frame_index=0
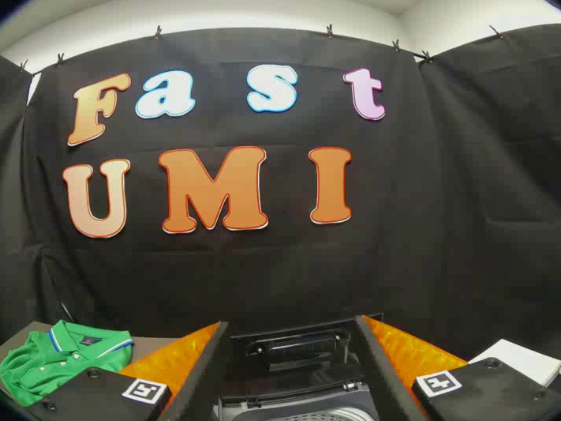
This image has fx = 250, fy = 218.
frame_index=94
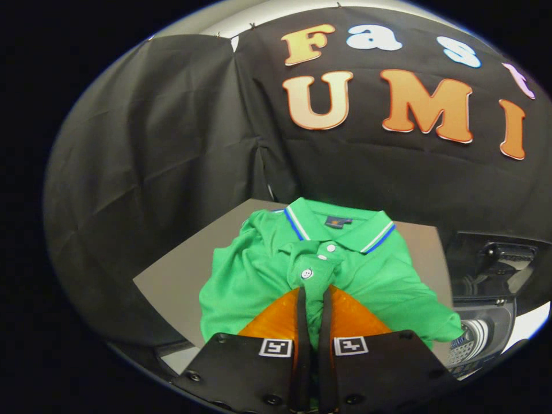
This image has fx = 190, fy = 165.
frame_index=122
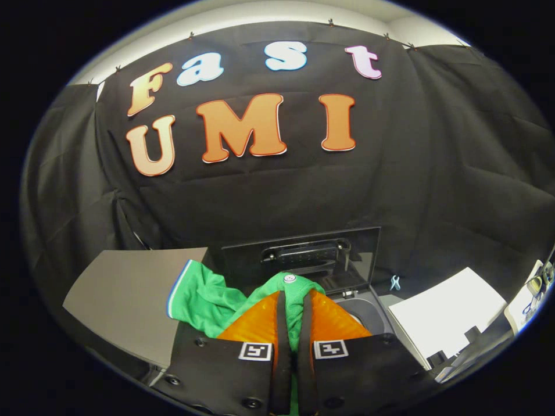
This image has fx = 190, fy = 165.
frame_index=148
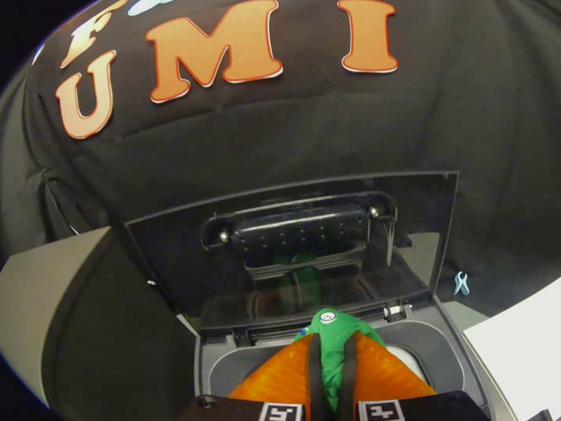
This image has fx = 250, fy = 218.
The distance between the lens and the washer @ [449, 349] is 0.264 m.
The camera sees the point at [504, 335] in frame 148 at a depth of 0.238 m.
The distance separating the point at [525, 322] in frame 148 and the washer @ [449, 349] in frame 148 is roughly 0.177 m.
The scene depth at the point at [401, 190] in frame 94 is 0.661 m.
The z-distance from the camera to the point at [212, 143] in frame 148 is 0.708 m.
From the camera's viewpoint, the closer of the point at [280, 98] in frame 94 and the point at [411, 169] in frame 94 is the point at [411, 169] in frame 94.
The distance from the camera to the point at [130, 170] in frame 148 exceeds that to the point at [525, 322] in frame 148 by 0.501 m.
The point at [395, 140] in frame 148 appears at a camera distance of 0.697 m.
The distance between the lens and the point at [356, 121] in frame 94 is 0.623 m.
